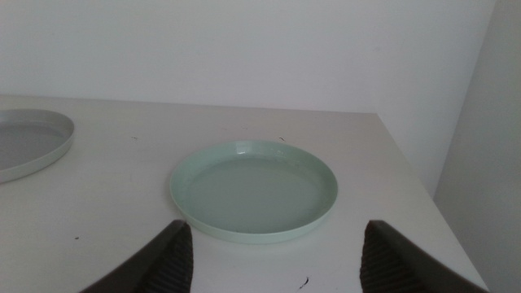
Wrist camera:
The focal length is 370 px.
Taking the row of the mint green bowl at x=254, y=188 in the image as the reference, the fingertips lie below it.
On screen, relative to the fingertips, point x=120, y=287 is lower.
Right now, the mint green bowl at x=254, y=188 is 12.2 inches from the gripper tips.
